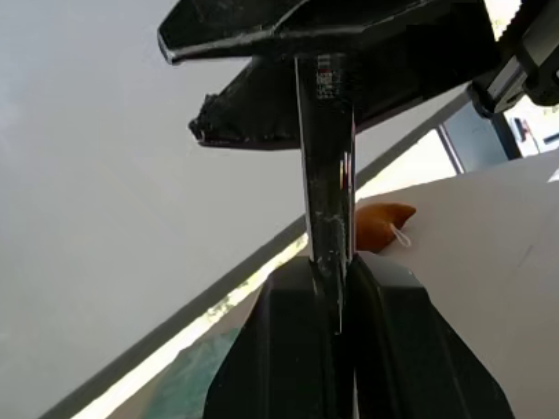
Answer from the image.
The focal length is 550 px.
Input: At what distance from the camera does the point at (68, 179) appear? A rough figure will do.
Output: 79cm
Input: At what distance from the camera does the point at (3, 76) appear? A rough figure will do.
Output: 76cm
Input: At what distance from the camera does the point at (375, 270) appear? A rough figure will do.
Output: 9cm
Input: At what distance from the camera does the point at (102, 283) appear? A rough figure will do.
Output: 79cm
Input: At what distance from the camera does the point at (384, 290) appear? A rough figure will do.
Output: 8cm
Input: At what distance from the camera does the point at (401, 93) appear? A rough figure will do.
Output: 12cm
